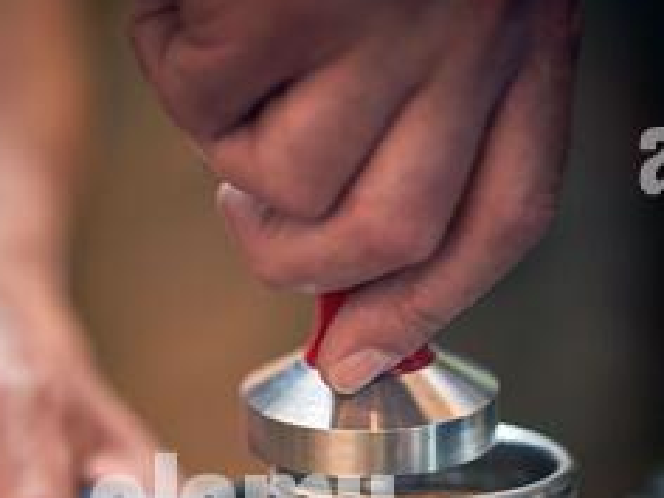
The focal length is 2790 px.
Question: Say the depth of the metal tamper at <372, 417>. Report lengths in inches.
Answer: 25

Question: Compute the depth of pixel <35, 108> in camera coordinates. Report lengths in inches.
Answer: 40

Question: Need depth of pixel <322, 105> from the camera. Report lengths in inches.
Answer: 23

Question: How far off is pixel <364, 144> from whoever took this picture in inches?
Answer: 23

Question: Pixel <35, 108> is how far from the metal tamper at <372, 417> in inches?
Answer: 16

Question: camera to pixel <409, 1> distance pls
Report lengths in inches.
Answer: 23

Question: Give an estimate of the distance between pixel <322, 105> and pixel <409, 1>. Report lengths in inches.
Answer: 1

